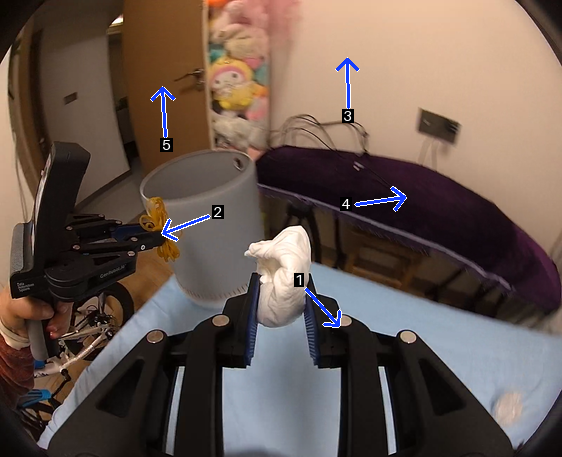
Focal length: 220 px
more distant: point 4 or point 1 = point 4
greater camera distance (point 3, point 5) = point 5
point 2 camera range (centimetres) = 21.3
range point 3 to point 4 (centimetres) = 54.5
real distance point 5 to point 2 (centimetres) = 117.1
